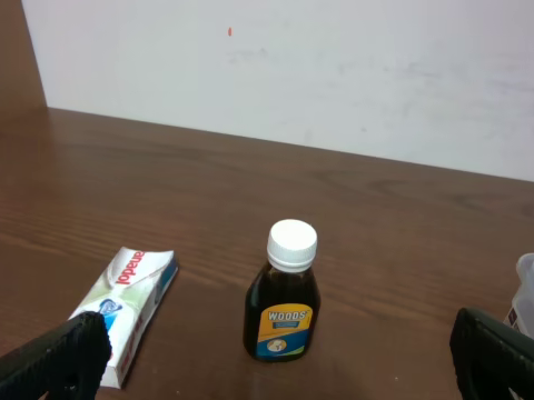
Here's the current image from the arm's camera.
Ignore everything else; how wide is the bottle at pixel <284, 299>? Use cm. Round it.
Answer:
Side to side, the width of the bottle at pixel <284, 299> is about 5 cm.
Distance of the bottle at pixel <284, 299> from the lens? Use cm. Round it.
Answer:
The depth of the bottle at pixel <284, 299> is 23 cm.
